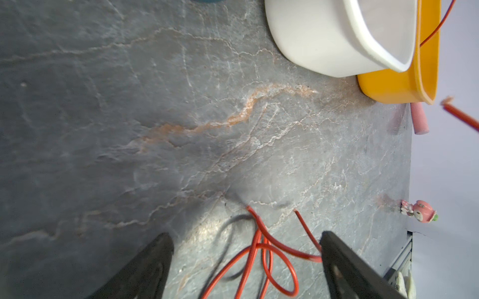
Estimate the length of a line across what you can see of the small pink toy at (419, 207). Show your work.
Actual size: about 4.2 cm
Opposite edges: (415, 218), (423, 201)
Apparent size = sqrt((423 - 415)^2 + (218 - 201)^2) = 19 px
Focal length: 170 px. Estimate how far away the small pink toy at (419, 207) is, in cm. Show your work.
Distance from the camera = focal length * actual size / apparent size = 170 * 4.2 / 19 = 37.6 cm
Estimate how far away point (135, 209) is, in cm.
8.9
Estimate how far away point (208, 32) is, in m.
0.110
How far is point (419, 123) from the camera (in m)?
0.411
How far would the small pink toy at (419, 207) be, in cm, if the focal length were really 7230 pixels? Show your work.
Distance from the camera = focal length * actual size / apparent size = 7230 * 4.2 / 19 = 1598.2 cm
